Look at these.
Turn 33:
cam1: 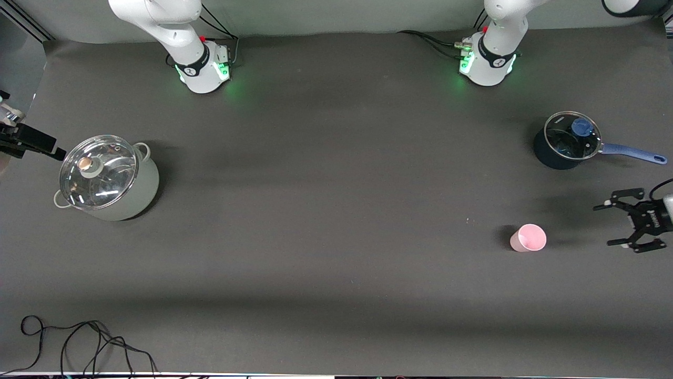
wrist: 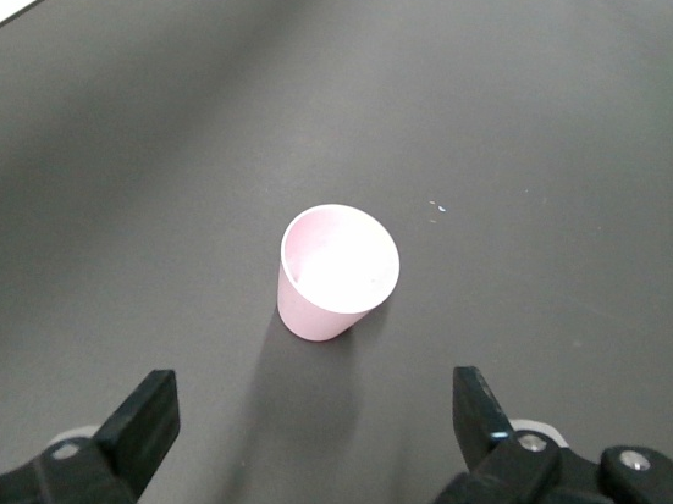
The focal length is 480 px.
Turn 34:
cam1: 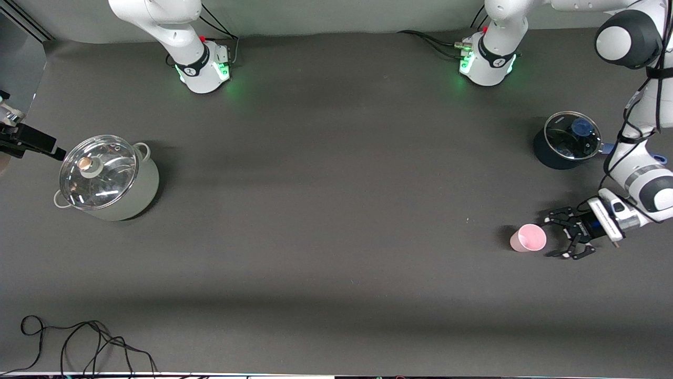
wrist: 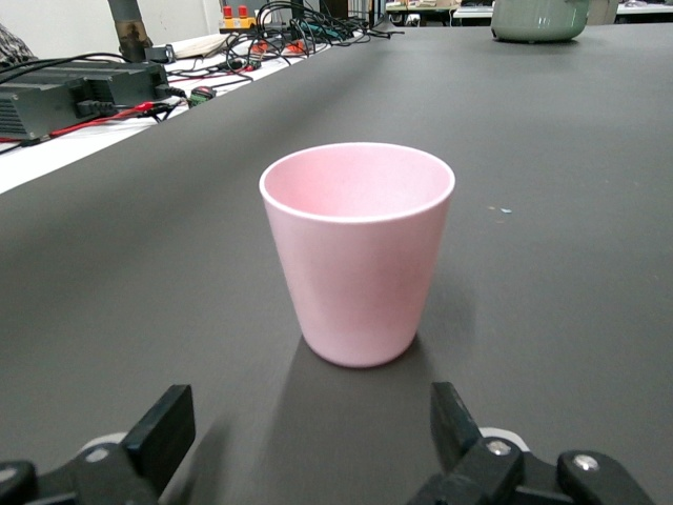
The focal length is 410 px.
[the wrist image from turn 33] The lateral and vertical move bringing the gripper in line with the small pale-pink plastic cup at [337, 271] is 0.3 cm right and 0.8 cm up.
